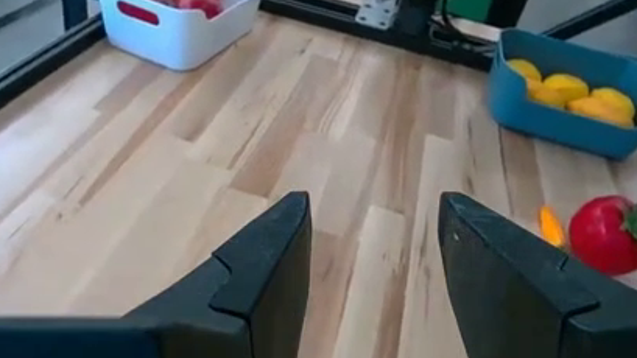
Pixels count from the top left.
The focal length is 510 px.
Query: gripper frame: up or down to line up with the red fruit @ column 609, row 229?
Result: down
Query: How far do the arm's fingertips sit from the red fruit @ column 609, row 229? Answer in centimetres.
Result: 38.5 centimetres
